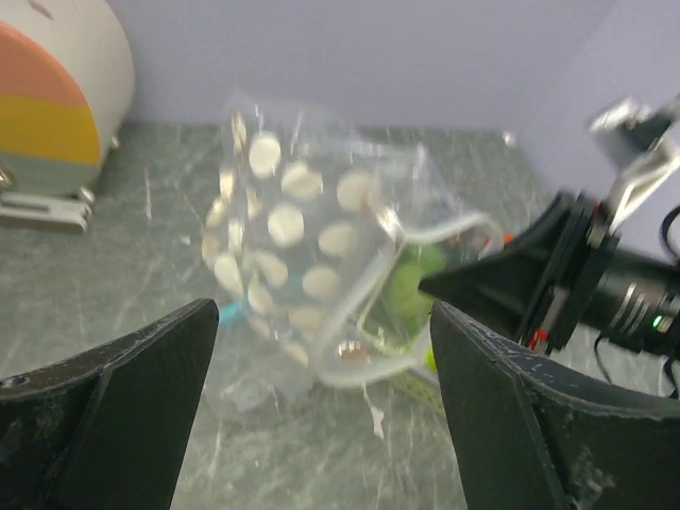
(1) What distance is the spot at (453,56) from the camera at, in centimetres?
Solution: 81.8 cm from the camera.
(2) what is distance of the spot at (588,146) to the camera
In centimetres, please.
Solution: That's 89.4 cm.
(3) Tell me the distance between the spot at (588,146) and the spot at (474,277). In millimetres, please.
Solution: 795 mm
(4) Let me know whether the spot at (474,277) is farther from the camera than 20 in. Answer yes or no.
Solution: No
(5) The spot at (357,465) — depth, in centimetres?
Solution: Roughly 46.9 cm.
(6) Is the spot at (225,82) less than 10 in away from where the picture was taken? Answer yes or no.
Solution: No
